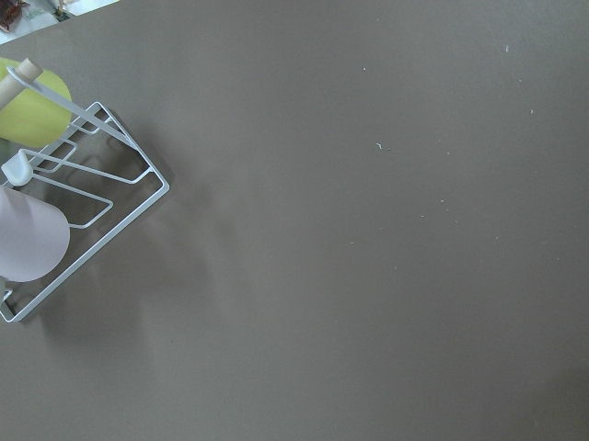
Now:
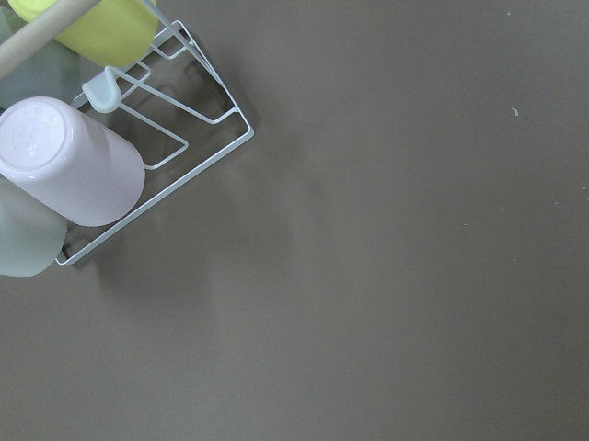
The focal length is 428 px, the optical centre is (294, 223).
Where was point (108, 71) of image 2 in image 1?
[21, 152]
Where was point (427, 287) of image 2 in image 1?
[327, 300]
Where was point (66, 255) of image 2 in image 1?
[14, 313]
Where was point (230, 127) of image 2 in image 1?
[149, 184]
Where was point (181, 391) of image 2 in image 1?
[124, 424]
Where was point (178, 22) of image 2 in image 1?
[97, 103]
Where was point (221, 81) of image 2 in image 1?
[137, 147]
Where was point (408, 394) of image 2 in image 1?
[322, 398]
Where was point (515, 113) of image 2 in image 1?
[379, 146]
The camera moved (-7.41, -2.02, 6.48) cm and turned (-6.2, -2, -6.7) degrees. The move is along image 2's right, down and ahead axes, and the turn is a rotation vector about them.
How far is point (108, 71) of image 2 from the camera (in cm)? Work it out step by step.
Same point in image 1: (21, 152)
Lens distortion: small
Without the rotation = (21, 152) rotated by (6.2, 2, 6.7) degrees = (47, 74)
Shift in x = 47 − 108 = -61 px
Pixels from centre = 47 − 294 = -247 px
Depth = (focal length × move right − pixels from centre × move ahead) ÷ shift = (428 × (-7.41) − (-247) × 6.48) ÷ (-61) = (-3171.48 − (-1600.56)) ÷ (-61) = -1570.92 ÷ (-61) = 25.8 cm
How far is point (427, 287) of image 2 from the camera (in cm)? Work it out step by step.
Same point in image 1: (327, 300)
Lens distortion: small
Without the rotation = (327, 300) rotated by (6.2, 2, 6.7) degrees = (335, 257)
Shift in x = 335 − 427 = -92 px
Pixels from centre = 335 − 294 = 41 px
Depth = (focal length × move right − pixels from centre × move ahead) ÷ shift = (428 × (-7.41) − 41 × 6.48) ÷ (-92) = (-3171.48 − 265.68) ÷ (-92) = -3437.16 ÷ (-92) = 37.4 cm
